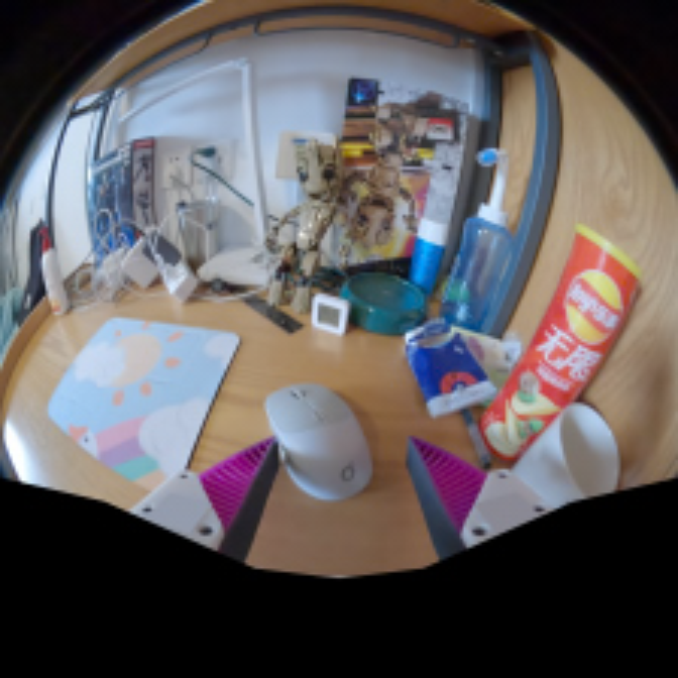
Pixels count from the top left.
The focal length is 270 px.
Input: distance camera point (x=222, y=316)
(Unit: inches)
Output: Roughly 13.1 inches
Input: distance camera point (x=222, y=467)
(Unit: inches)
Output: Roughly 4.3 inches
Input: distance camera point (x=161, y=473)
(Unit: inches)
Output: Roughly 6.1 inches
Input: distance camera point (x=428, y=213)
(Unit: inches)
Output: Roughly 14.4 inches
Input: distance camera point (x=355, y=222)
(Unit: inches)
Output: Roughly 15.2 inches
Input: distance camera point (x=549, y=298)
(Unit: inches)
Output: Roughly 9.0 inches
